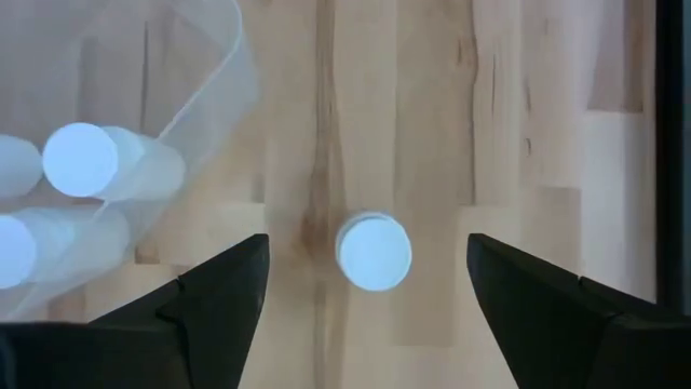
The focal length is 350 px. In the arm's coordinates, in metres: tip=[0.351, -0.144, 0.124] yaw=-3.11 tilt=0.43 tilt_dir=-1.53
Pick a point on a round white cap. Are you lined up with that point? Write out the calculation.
Round white cap: pixel (373, 250)
Spot straight below the gripper: (366, 242)
Gap right in the picture ≈ 0.004 m
Gap up in the picture ≈ -0.004 m
Picture right, in the arm's axes = (cos(yaw), sin(yaw)) = (cos(-3.11), sin(-3.11)) = (-1.000, -0.032)
Picture up, in the arm's axes = (-sin(yaw), cos(yaw)) = (0.032, -1.000)
Move = gap right × picture right + gap up × picture up = 0.004 × (-1.000, -0.032) + (-0.004) × (0.032, -1.000) = (-0.004, 0.004) m
New position = tip + move = (0.351, -0.144) + (-0.004, 0.004) = (0.347, -0.140) m
Length of the move = √((-0.004)² + 0.004²) = 0.006 m
Lined up (within 0.02 m)? 0.006 < 0.02, so yes
